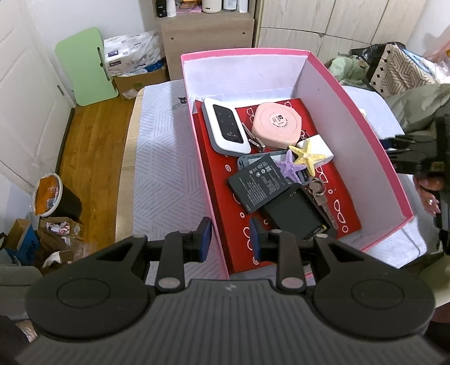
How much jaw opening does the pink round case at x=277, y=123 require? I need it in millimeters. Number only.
72
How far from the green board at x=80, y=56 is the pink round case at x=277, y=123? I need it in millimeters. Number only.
1462
